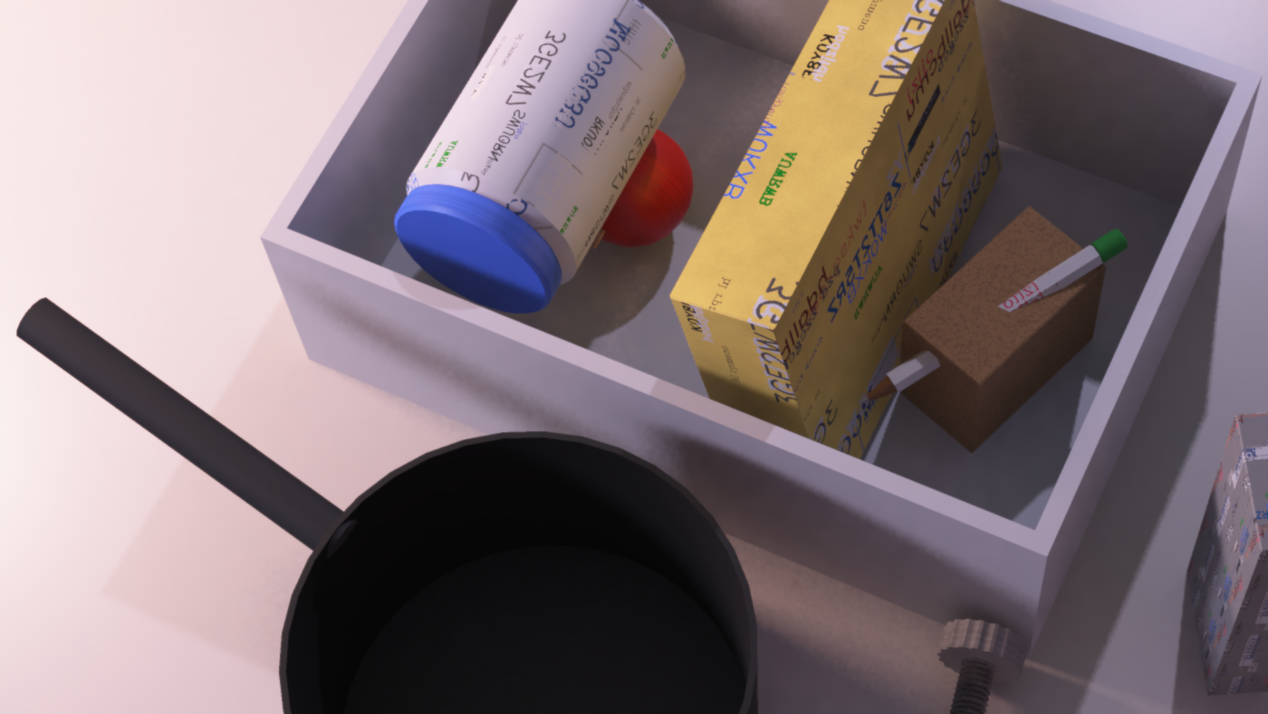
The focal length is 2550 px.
Q: Find the distance between the jar @ (539, 149) and the camera. Give it in centimeters. Number only.
A: 113.4
Q: Please compute the straight-line distance between the box @ (843, 217) and the jar @ (539, 149). Give it in centimeters. Number only.
A: 14.2
Q: I need to know: is the pencil @ (1013, 303) over 60cm from the camera? Return a boolean.
A: True
Q: If I'm looking through this camera, how far away is the box @ (843, 217)? Give it in centimeters. Number only.
A: 109.2
Q: Does the point at (650, 479) lie beyond 200cm of the camera? Return a boolean.
A: False
Q: Where along the depth axis is the point at (447, 514), counting from the camera? Give it in centimeters. Number only.
A: 115.2
